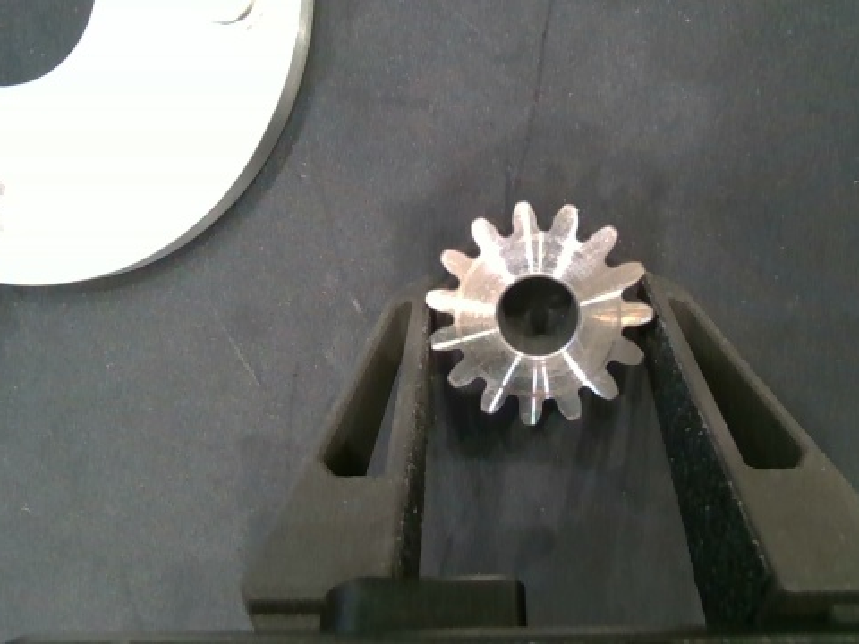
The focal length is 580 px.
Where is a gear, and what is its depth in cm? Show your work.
Pixel: (539, 310)
Endpoints: (525, 202), (551, 397)
Size in the image = √((551 − 525)² + (397 − 202)²) = 197 px
True size ≈ 3.8 cm
Distance = focal length × true size / size in the image = 580 × 3.8 / 197 = 11.2 cm
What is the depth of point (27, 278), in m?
0.135
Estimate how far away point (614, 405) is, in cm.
13.3
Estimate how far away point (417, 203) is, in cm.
13.0
